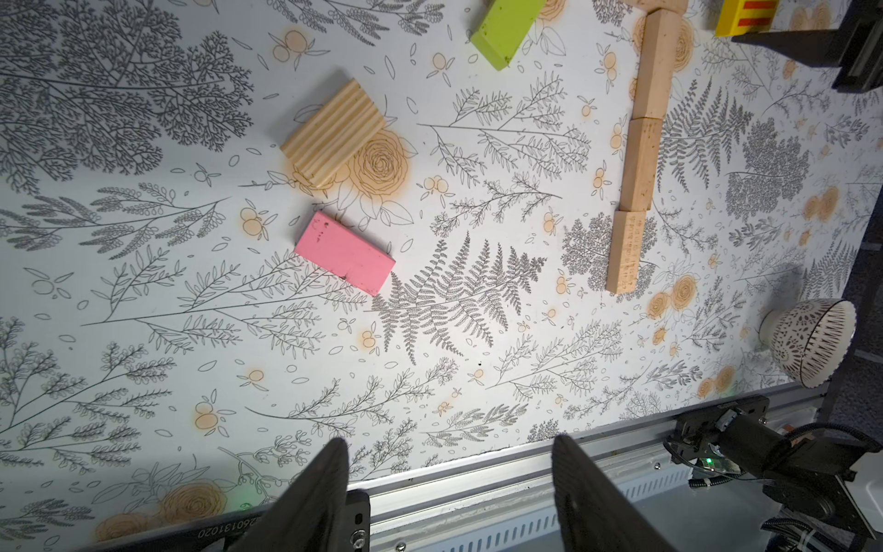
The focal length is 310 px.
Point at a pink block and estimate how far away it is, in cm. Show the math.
Pixel: (329, 246)
Opposite edges: (306, 231), (387, 277)
Span in pixels = √((387 − 306)² + (277 − 231)²) = 93 px
Actual span ≈ 5.9 cm
Distance from the camera = focal length × actual span ÷ span in pixels = 310 × 5.9 ÷ 93 = 19.7 cm
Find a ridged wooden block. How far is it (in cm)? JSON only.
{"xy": [347, 121], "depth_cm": 18.8}
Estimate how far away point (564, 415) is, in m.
0.338
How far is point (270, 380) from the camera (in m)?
0.222
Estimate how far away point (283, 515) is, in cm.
6.4
